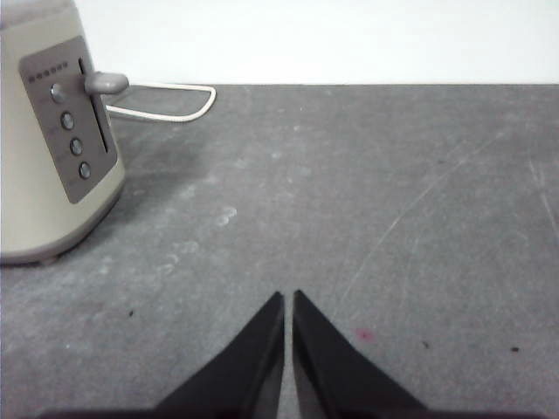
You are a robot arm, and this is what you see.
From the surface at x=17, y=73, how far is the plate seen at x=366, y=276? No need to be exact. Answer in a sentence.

This image doesn't seem to have a plate in it.

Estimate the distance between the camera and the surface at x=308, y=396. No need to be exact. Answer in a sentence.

Looking through the camera, the surface at x=308, y=396 is about 4 inches away.

